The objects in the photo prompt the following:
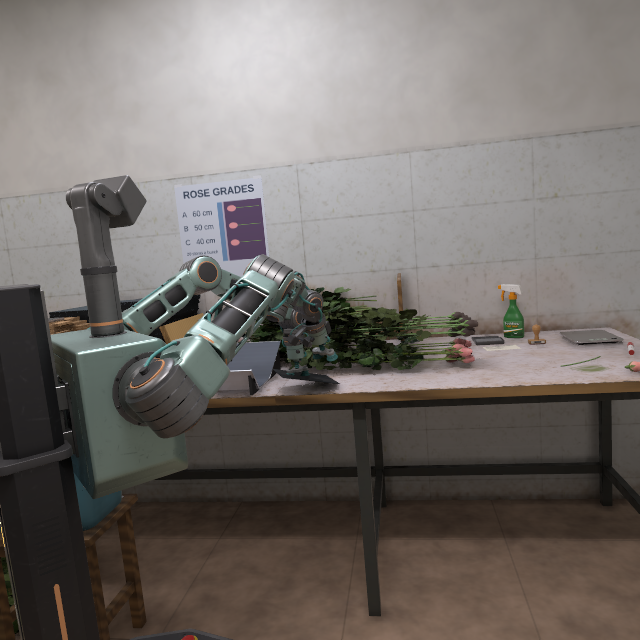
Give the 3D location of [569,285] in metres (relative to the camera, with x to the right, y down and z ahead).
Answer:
(1.068, -0.148, 2.230)

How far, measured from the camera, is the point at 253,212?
238.9 centimetres

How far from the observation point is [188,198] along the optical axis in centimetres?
242.5

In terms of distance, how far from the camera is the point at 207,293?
97.65 inches

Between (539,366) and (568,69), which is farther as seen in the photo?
(568,69)

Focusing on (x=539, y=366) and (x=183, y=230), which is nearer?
(x=539, y=366)

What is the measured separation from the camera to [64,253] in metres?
2.561

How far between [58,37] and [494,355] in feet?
7.866

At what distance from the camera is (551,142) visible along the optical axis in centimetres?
215.8

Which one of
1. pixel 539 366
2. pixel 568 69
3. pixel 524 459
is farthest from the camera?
pixel 524 459

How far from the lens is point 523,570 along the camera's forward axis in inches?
74.59

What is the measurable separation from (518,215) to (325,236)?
0.835 m

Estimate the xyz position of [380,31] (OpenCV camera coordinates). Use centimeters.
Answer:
(25.6, -121.9, 220.2)

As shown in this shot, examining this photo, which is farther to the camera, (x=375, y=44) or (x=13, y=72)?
(x=13, y=72)

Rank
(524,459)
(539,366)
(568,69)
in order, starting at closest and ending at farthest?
1. (539,366)
2. (568,69)
3. (524,459)

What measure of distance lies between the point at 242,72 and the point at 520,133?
1.232m

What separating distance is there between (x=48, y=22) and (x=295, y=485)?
2.471 metres

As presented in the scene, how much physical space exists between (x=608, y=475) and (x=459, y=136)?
1568mm

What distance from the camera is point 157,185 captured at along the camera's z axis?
243.9 cm

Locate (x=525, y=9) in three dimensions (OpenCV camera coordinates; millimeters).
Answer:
(831, -1256, 2108)

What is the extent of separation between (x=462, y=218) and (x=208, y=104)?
4.088 feet

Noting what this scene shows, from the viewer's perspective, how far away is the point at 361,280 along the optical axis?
236.1 centimetres

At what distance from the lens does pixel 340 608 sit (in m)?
1.779
